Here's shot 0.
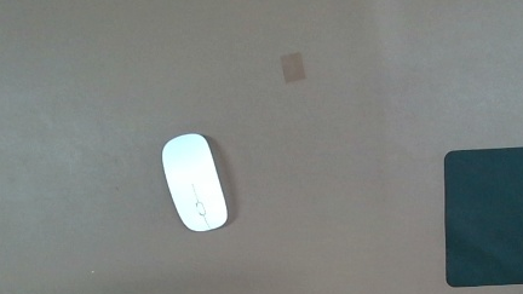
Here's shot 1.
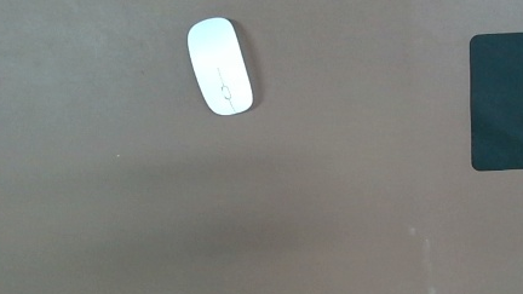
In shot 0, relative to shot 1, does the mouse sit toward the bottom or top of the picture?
Bottom.
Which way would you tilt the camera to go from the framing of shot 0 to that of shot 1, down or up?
Down.
